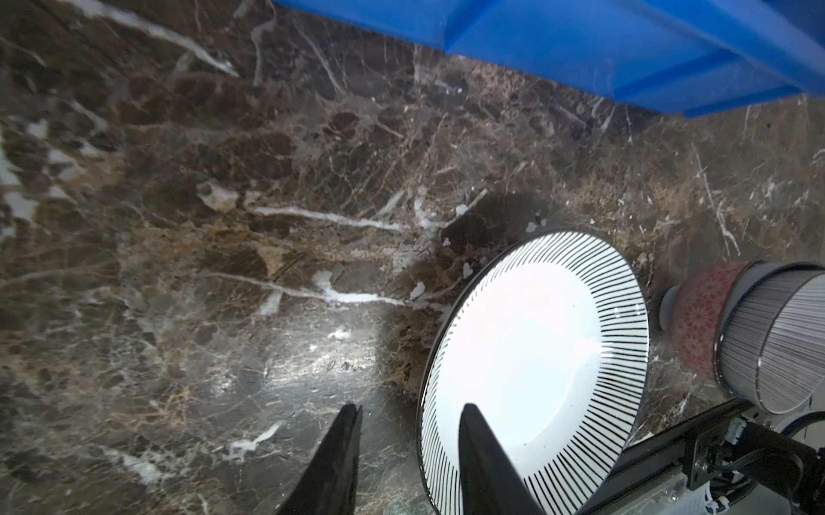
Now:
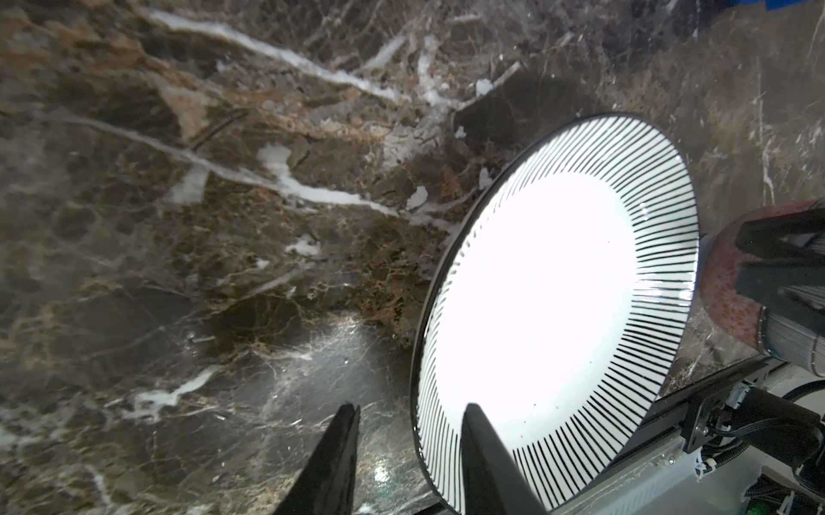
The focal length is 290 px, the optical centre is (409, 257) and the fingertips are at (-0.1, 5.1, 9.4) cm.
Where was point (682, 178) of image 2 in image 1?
[620, 261]
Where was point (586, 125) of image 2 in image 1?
[539, 238]
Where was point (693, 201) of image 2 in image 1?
[635, 274]
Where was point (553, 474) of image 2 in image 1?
[543, 506]
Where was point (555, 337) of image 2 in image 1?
[536, 386]
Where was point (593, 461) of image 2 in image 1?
[577, 495]
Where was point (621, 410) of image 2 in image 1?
[600, 448]
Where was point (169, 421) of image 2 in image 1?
[250, 462]
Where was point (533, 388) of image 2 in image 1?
[520, 430]
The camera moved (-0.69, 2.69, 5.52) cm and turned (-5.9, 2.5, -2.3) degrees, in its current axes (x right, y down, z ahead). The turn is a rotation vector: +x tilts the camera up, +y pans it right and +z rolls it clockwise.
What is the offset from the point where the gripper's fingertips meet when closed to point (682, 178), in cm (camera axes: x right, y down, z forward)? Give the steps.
In image 1: (620, 261)
Lens distortion: small
With the camera's turn undone = (620, 261) rotated by (5.9, -2.5, 2.3) degrees = (602, 239)
Parallax in x = 602 - 682 = -80 px
Pixels from centre = 602 - 409 = 193 px
Depth = (focal length · move right - pixels from centre · move ahead) / parallax = (290 · (-0.69) - 193 · 5.52) / (-80) = (-200.1 - 1065.36) / (-80) = -1265.46 / (-80) = 15.8 cm
Right of the camera ≈ 15.0 cm
Down from the camera ≈ -4.1 cm
Offset = (right, down, depth) - fingertips = (15.0, -4.1, 15.8) - (-0.1, 5.1, 9.4) = (15.1, -9.2, 6.4) cm
Between the fingers? no
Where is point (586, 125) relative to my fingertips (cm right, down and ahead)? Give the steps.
In image 1: (539, 238)
Lens distortion: small
With the camera's turn undone = (539, 238) rotated by (5.9, -2.5, 2.3) degrees = (527, 213)
Parallax in y = 213 - 125 = 88 px
Pixels from centre = 213 - 257 = -44 px
Depth = (focal length · move down - pixels from centre · move ahead) / parallax = (290 · 2.69 - (-44) · 5.52) / 88 = (780.1 - (-242.88)) / 88 = 1022.98 / 88 = 11.6 cm
Right of the camera ≈ 7.1 cm
Down from the camera ≈ -5.0 cm
Offset = (right, down, depth) - fingertips = (7.1, -5.0, 11.6) - (-0.1, 5.1, 9.4) = (7.2, -10.1, 2.2) cm
Between the fingers? no
